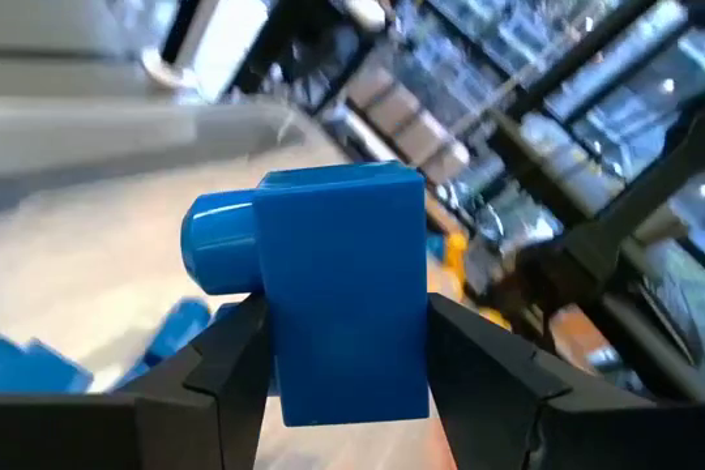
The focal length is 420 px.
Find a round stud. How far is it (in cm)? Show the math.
Location: (221, 242)
Edge pixels: (216, 193), (222, 295)
Size in pixels = sqrt((222 - 216)**2 + (295 - 193)**2) = 102 px
Real size ~ 2.6 cm
Depth = focal length * real size / size in pixels = 420 * 2.6 / 102 = 10.7 cm
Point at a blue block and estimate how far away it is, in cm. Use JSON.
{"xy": [345, 287], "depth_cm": 9.6}
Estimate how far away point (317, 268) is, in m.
0.095
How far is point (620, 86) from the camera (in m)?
2.710
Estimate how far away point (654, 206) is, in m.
0.529
